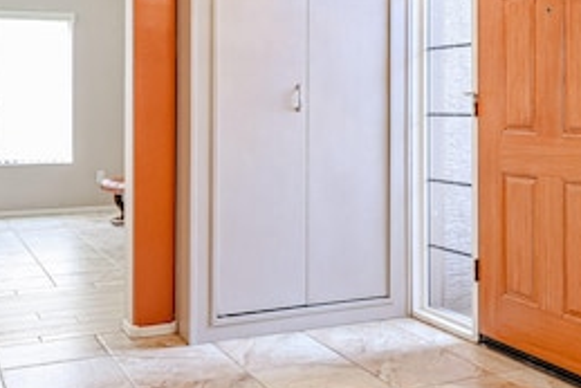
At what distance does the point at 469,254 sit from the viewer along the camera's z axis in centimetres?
376

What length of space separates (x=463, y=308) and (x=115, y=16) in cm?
533

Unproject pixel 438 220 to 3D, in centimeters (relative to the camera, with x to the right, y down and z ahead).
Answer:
(73, 12, 401)

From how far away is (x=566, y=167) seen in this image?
3.06 m

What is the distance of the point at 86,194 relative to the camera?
8160 mm

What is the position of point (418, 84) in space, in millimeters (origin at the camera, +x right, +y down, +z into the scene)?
(631, -545, 3954)

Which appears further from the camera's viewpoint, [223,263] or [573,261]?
[223,263]

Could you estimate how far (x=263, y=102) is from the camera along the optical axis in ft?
12.0

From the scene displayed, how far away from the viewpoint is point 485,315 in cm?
360

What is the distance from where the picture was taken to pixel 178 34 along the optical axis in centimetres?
368

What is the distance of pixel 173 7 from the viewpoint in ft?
12.1

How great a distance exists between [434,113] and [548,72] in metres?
0.91

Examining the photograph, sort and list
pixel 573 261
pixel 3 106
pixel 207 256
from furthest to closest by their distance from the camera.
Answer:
pixel 3 106, pixel 207 256, pixel 573 261

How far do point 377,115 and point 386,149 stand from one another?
17 centimetres

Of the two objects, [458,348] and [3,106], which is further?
[3,106]

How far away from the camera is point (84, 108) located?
806cm

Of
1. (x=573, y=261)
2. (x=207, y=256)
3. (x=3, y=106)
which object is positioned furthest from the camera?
(x=3, y=106)

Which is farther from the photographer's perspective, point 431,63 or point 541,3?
point 431,63

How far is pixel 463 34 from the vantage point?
3716 millimetres

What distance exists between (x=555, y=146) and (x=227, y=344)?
1642 millimetres

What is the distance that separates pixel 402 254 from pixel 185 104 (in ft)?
4.27

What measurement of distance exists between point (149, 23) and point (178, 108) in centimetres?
41

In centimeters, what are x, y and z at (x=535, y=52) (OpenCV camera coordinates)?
(96, -56, 314)
